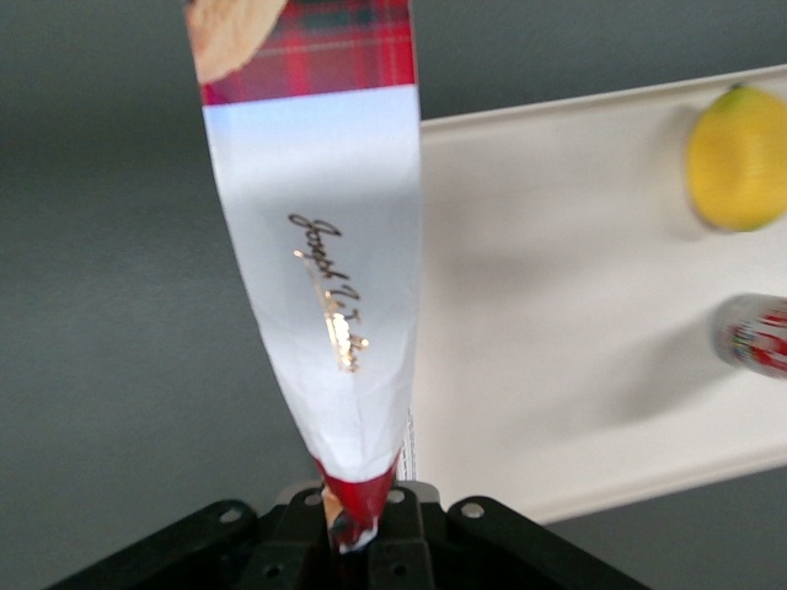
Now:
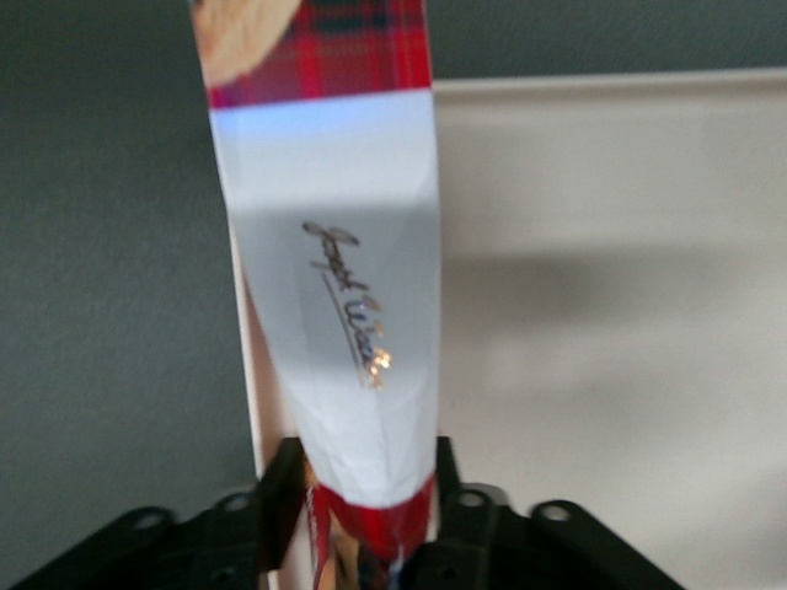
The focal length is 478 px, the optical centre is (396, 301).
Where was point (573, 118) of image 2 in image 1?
[469, 133]
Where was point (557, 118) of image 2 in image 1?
[459, 134]
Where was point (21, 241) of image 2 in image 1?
[141, 247]
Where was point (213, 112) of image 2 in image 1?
moved
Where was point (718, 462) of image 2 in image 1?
[591, 343]
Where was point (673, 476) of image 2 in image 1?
[562, 355]
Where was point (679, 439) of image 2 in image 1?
[563, 330]
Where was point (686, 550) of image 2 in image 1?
[576, 401]
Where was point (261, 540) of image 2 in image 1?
on the gripper
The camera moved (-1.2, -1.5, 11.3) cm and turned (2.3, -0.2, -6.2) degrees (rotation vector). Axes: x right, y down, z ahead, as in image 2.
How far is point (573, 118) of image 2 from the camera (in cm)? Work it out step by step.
Same point in image 1: (469, 133)
Lens distortion: small
With the camera's turn undone = (469, 133) rotated by (-2.3, 0.2, 6.2) degrees = (486, 163)
Parallax in x = 486 - 573 = -87 px
Pixels from centre = 486 - 396 = 90 px
Depth = (focal length * move right - pixels from centre * move ahead) / parallax = (478 * (-1.2) - 90 * 11.3) / (-87) = (-573.6 - 1017) / (-87) = -1590.6 / (-87) = 18.3 cm
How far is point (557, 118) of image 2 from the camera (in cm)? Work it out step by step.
Same point in image 1: (459, 134)
Lens distortion: small
With the camera's turn undone = (459, 134) rotated by (-2.3, 0.2, 6.2) degrees = (476, 163)
Parallax in x = 476 - 557 = -81 px
Pixels from centre = 476 - 396 = 80 px
Depth = (focal length * move right - pixels from centre * move ahead) / parallax = (478 * (-1.2) - 80 * 11.3) / (-81) = (-573.6 - 904) / (-81) = -1477.6 / (-81) = 18.2 cm
